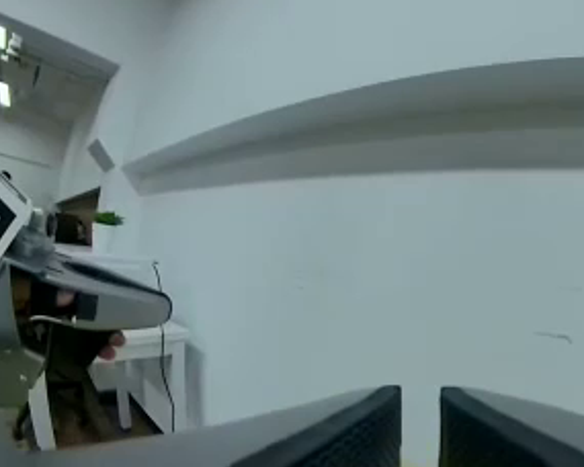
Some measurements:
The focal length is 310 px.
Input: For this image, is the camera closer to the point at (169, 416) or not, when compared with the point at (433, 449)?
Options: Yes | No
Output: No
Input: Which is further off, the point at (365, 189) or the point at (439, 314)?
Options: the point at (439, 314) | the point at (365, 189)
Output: the point at (365, 189)
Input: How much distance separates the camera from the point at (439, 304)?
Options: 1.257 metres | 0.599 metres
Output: 0.599 metres
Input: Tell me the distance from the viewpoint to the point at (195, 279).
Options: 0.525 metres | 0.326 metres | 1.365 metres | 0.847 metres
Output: 1.365 metres
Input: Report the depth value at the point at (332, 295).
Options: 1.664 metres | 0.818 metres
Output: 0.818 metres
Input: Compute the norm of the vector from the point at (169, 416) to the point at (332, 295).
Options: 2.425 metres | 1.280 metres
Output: 1.280 metres
